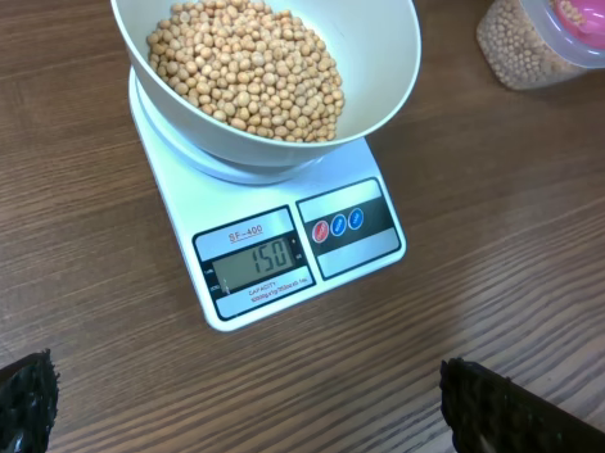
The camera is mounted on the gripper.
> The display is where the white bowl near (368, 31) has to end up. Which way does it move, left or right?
Left
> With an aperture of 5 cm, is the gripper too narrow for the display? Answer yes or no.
No
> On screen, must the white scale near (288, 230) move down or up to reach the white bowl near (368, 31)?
Up
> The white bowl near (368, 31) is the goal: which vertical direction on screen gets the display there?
Up
